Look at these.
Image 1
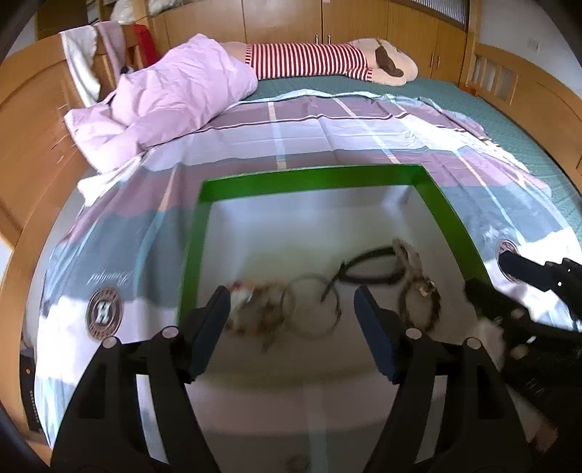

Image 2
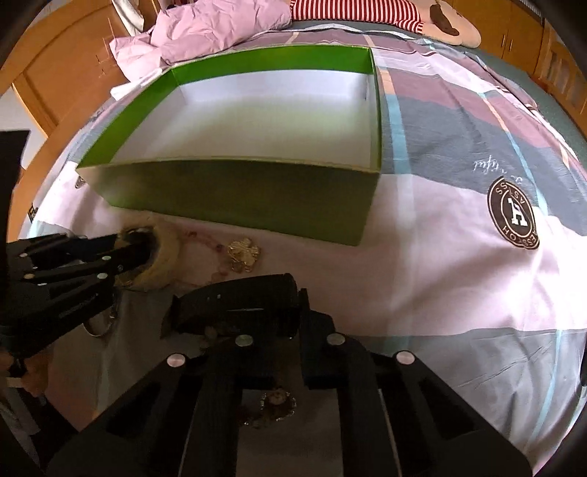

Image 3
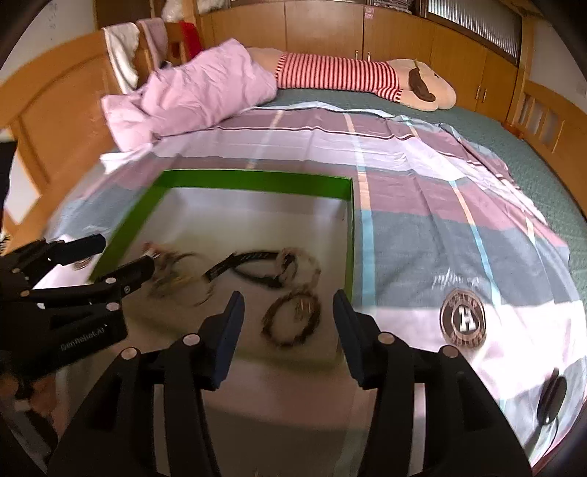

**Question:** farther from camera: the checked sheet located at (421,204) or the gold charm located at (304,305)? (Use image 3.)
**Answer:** The checked sheet.

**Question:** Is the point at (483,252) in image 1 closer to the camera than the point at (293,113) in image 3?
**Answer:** Yep.

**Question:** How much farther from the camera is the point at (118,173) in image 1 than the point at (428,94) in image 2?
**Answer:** 0.114 m.

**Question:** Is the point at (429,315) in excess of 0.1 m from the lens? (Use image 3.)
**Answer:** Yep.

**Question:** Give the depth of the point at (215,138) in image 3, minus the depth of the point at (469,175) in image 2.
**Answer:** 0.342 m.

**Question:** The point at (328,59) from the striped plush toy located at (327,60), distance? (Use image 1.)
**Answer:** Approx. 0.005 m.

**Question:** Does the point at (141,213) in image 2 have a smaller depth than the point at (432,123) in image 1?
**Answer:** Yep.

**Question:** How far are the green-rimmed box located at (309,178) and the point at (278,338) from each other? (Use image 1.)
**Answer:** Approx. 0.175 m.

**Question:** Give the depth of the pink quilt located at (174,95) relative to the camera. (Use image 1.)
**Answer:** Approx. 0.418 m.

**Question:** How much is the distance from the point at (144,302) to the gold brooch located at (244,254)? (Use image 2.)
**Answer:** Approx. 0.096 m.

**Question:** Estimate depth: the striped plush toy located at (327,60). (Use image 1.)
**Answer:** Approx. 0.728 m.

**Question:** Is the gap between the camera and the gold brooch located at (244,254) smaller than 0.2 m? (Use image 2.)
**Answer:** Yep.

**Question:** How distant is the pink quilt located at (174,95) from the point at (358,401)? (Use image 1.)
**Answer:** Approx. 0.653 m.

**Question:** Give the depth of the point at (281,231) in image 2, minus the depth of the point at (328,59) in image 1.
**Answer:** -0.570 m.

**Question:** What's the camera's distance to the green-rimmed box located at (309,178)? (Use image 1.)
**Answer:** Approx. 0.252 m.

